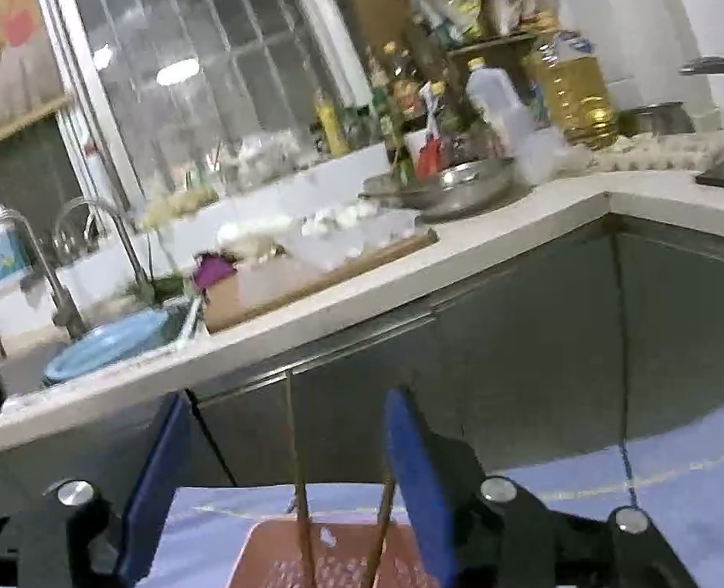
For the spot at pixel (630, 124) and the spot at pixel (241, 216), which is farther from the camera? The spot at pixel (241, 216).
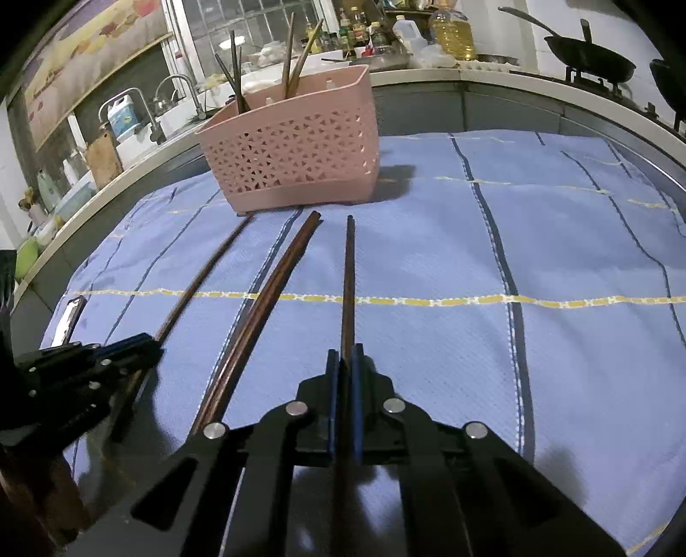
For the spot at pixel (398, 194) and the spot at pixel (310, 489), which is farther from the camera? The spot at pixel (398, 194).
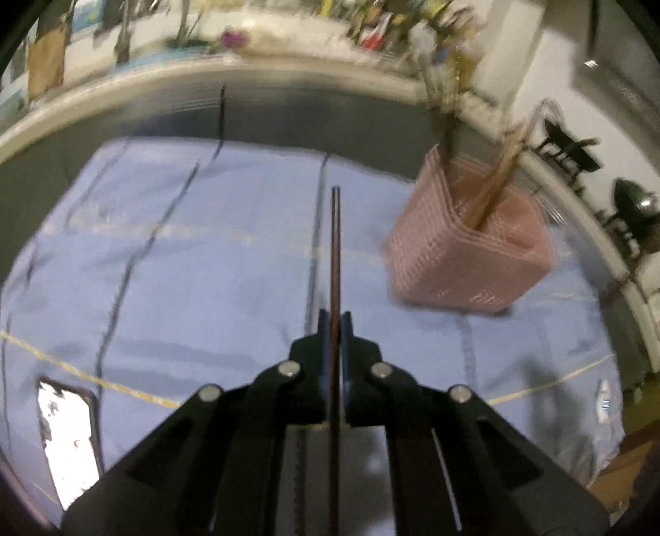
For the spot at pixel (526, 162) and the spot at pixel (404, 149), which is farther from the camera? The spot at pixel (404, 149).
